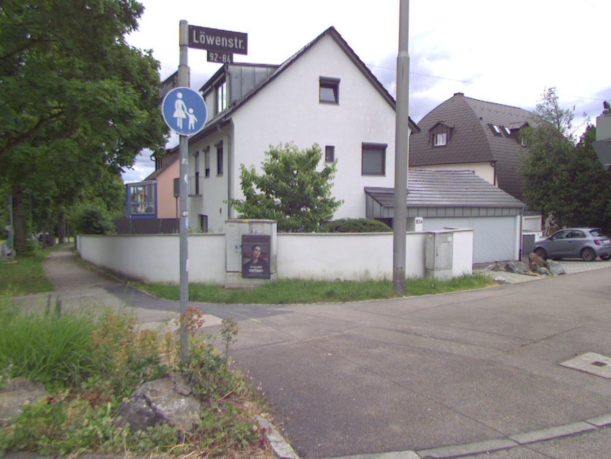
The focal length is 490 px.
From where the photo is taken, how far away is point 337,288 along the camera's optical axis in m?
9.29

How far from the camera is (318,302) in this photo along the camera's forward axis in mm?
8527

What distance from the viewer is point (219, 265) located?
11.2 metres

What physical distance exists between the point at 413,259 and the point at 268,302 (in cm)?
425

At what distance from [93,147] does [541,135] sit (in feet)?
88.6

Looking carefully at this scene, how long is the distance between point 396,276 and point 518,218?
16418 mm

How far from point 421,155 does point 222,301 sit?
3072cm

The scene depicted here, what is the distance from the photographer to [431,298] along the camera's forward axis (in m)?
8.80

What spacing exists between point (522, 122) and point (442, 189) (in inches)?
658

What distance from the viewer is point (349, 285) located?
968 centimetres

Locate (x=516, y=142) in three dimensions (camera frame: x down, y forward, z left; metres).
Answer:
(-5.87, 34.25, -14.88)

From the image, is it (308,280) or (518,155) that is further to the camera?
(518,155)

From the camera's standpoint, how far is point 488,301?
8.71 meters

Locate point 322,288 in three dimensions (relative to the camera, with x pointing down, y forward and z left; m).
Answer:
(1.09, 9.36, -0.33)

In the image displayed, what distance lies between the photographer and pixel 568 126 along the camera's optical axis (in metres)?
28.2

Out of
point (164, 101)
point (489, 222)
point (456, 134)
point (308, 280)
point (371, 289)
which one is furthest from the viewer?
point (456, 134)

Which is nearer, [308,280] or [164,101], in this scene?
[164,101]

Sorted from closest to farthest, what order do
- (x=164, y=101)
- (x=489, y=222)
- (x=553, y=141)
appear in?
(x=164, y=101) → (x=489, y=222) → (x=553, y=141)

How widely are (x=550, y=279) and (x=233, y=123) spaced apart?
11.6 m

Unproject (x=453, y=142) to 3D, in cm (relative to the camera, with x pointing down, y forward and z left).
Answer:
(-599, 3474, -1060)

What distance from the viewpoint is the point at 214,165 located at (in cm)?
2116

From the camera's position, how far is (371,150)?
20395mm

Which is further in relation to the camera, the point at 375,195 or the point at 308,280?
the point at 375,195
